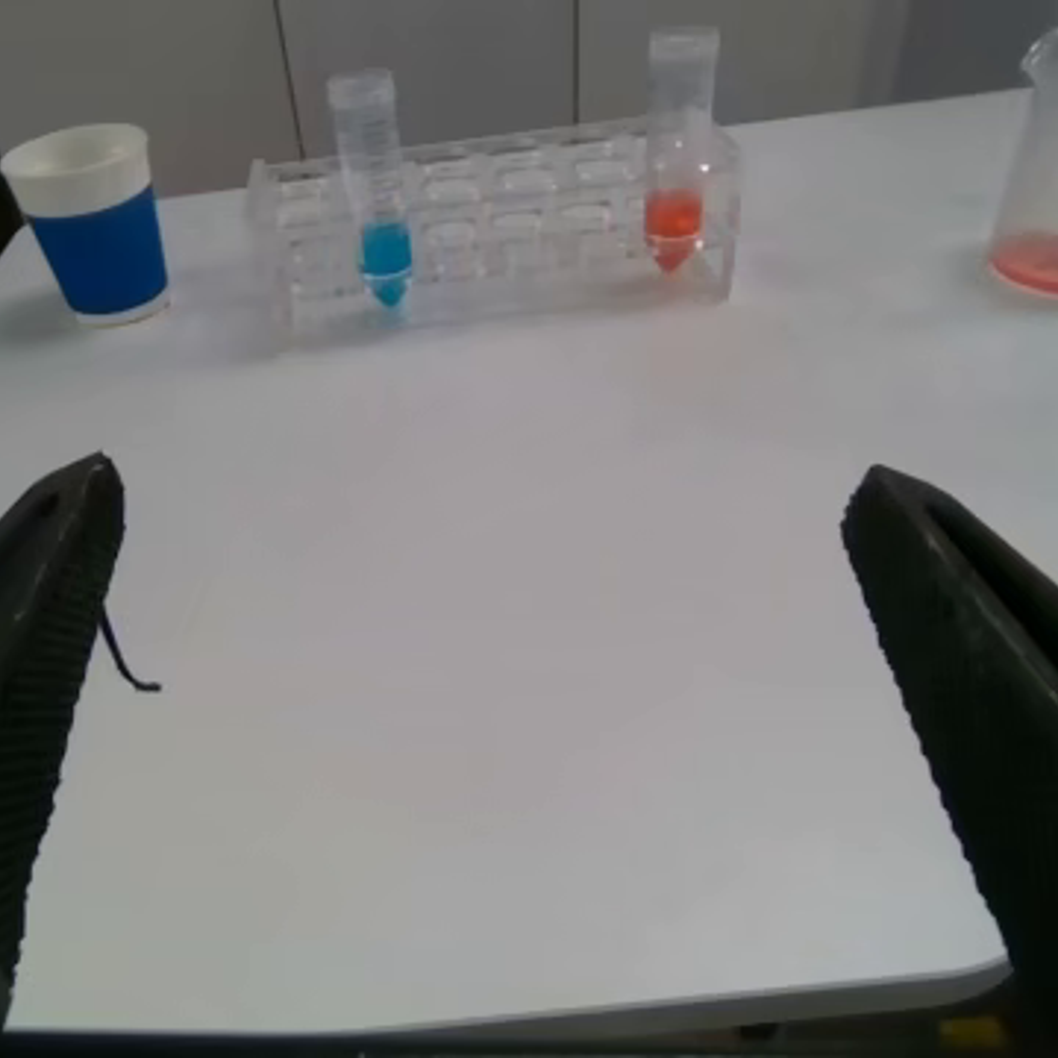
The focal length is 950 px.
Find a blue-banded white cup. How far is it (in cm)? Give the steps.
Pixel: (74, 171)
Edge pixels: (70, 131), (98, 323)
Apparent size = sqrt((98 - 70)**2 + (323 - 131)**2) = 194 px
True size ~ 10.6 cm
Distance = focal length * true size / apparent size = 950 * 10.6 / 194 = 51.9 cm
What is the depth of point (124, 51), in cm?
121.2
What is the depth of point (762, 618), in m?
0.319
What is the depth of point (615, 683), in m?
0.307
